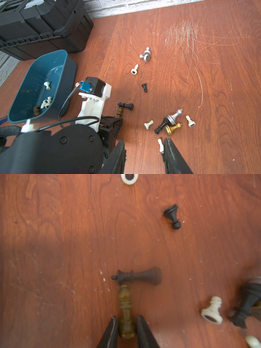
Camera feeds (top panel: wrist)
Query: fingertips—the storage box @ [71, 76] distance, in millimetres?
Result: approx. 413 mm
